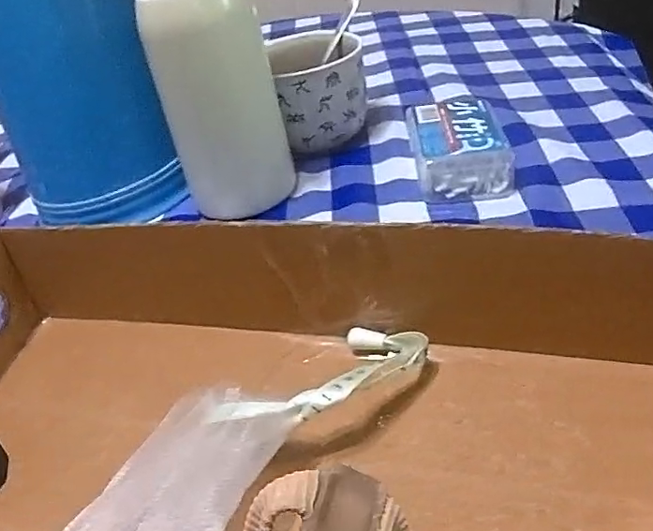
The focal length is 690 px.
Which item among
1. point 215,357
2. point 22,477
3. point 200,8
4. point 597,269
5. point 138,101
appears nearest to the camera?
point 597,269

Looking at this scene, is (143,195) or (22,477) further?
(143,195)

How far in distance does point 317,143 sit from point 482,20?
12.47 inches

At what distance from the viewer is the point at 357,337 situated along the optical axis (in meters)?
0.309

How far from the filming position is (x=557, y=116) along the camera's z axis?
481mm

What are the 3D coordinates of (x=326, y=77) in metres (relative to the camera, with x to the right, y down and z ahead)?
(0.000, -0.122, 0.442)

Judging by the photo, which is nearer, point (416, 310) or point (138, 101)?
point (416, 310)

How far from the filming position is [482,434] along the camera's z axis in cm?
26.5

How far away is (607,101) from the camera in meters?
0.490

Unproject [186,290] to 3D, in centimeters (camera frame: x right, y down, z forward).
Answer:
(-6.7, 1.1, 33.5)

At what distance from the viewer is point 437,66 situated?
58.2cm

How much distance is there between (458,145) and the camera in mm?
401

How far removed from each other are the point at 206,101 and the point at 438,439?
233 millimetres

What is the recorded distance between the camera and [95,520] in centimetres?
22.1

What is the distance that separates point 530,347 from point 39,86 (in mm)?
321

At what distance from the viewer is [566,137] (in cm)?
45.4

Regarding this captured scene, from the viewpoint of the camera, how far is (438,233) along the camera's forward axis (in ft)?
0.903

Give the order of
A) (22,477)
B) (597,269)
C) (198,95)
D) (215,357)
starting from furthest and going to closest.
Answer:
1. (198,95)
2. (215,357)
3. (22,477)
4. (597,269)

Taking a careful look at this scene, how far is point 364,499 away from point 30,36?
0.360 m

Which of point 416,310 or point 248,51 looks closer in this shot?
point 416,310

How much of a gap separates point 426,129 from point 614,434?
0.232 m

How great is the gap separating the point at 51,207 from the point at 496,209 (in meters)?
0.287

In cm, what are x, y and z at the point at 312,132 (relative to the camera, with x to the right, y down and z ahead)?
(-0.9, -8.9, 46.1)
